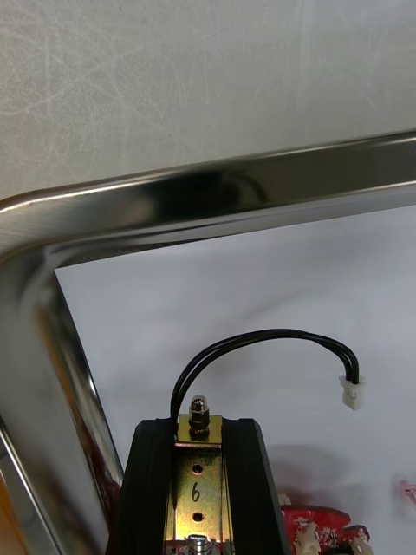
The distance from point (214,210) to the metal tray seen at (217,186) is 0.5 centimetres.
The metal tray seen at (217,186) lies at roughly 7.5 centimetres from the camera.
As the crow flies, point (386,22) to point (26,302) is 12.9 centimetres.
